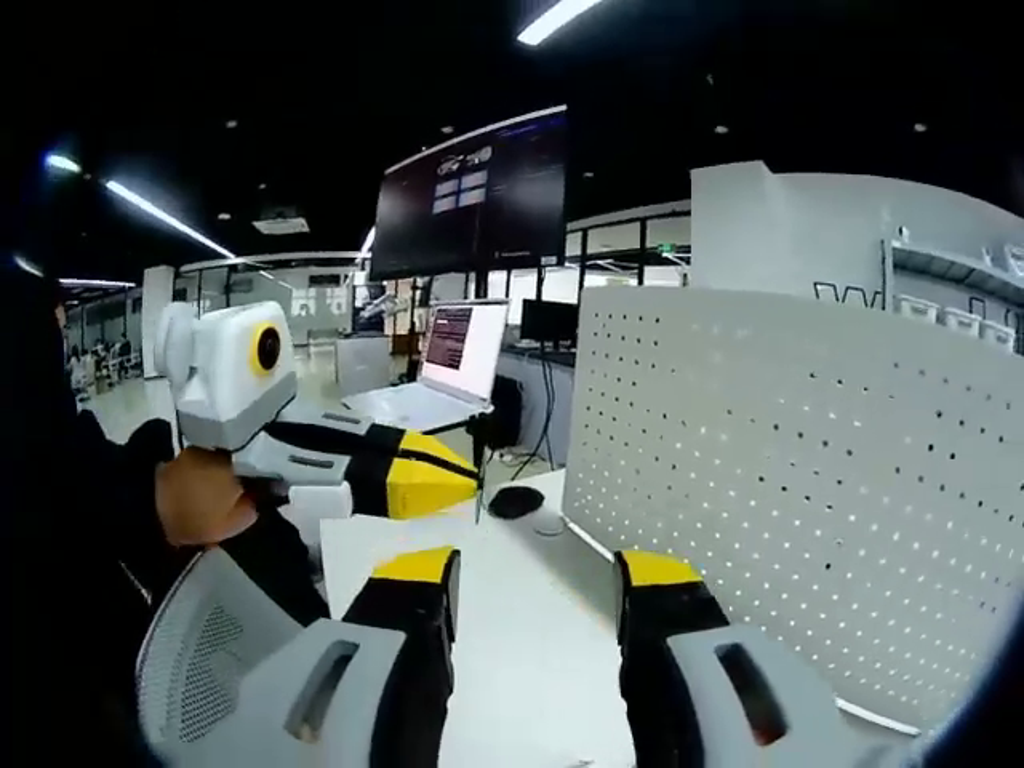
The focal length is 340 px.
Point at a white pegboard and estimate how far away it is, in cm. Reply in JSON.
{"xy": [820, 452], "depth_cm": 20.3}
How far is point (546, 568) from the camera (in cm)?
42.0
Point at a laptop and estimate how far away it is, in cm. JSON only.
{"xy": [450, 392], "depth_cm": 82.9}
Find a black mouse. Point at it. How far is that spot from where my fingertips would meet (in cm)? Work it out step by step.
Where the fingertips would meet: pixel (560, 531), depth ≈ 12.8 cm
Black mouse: pixel (514, 503), depth ≈ 56.4 cm
Forward = object depth − fingertip depth = 56.4 − 12.8 = 43.6 cm
Right of the fingertips ≈ -4.2 cm
Down from the fingertips ≈ 13.5 cm
Total distance = √(forward² + right² + down²) = √(43.6² + (-4.2)² + 13.5²) = 45.8 cm
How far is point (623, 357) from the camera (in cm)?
40.3
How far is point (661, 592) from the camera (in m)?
0.075
